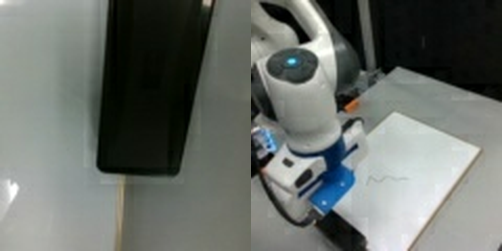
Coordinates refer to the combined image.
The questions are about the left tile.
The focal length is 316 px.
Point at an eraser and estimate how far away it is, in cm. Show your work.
Pixel: (149, 88)
Edge pixels: (102, 82), (196, 89)
Apparent size = √((196 − 102)² + (89 − 82)²) = 94 px
True size ≈ 4.8 cm
Distance = focal length × true size / apparent size = 316 × 4.8 / 94 = 16.1 cm
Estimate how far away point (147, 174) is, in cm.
18.1
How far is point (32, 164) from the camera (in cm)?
21.2
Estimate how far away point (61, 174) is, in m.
0.215
